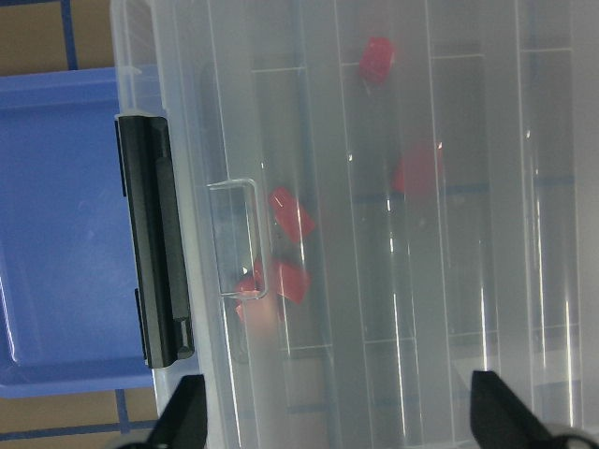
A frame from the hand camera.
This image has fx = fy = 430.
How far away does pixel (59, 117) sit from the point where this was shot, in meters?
0.455 m.

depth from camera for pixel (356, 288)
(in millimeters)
302 mm.

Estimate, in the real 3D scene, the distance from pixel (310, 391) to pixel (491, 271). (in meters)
0.153 m.

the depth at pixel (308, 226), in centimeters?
29.8 cm.

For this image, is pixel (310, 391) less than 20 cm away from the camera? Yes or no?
No.

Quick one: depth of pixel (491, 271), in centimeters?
30.1 cm.

